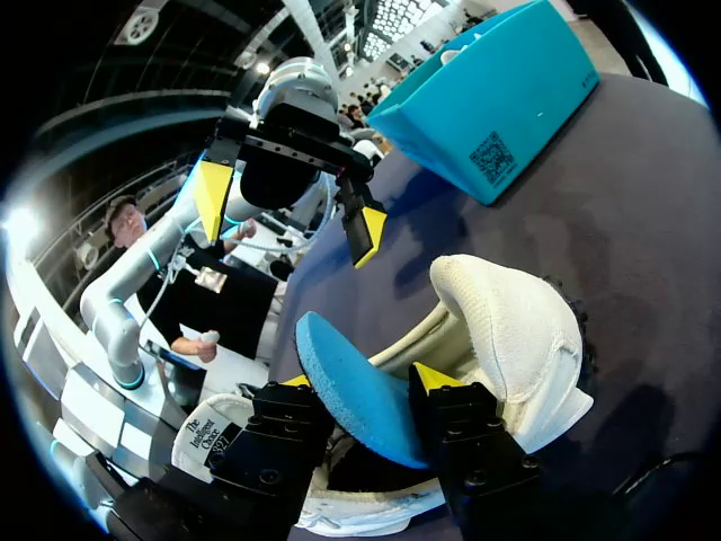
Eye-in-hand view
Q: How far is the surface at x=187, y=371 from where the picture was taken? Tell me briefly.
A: The surface at x=187, y=371 appears at a camera distance of 189.9 centimeters.
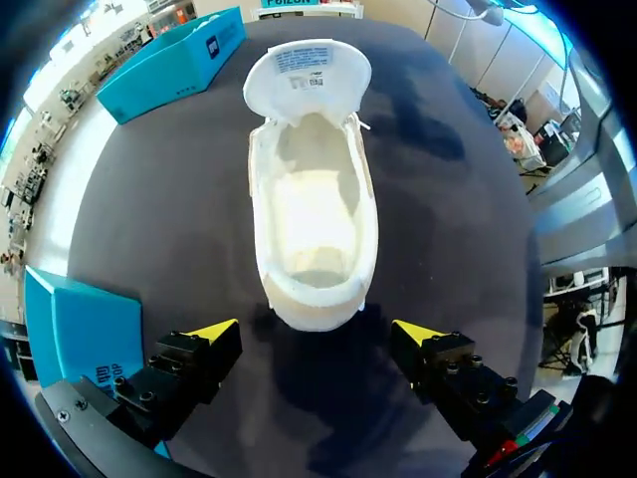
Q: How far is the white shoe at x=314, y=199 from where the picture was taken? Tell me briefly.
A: The white shoe at x=314, y=199 appears at a camera distance of 21.9 centimeters.
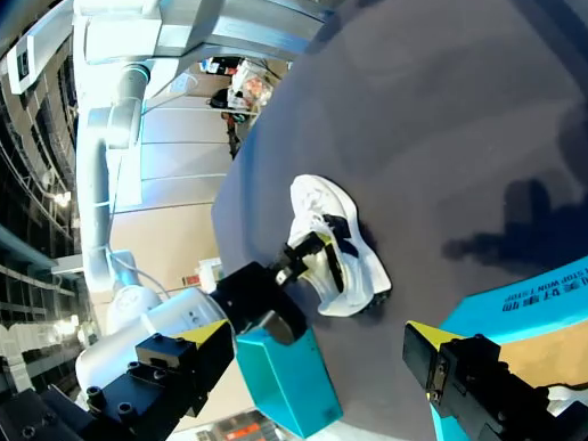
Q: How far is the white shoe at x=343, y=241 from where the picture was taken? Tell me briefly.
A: The white shoe at x=343, y=241 appears at a camera distance of 39.4 centimeters.
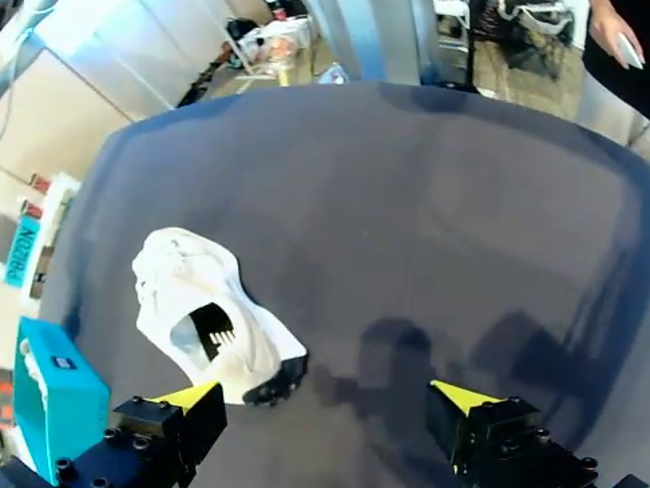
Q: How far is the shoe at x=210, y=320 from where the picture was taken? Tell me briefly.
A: The shoe at x=210, y=320 appears at a camera distance of 28.7 centimeters.
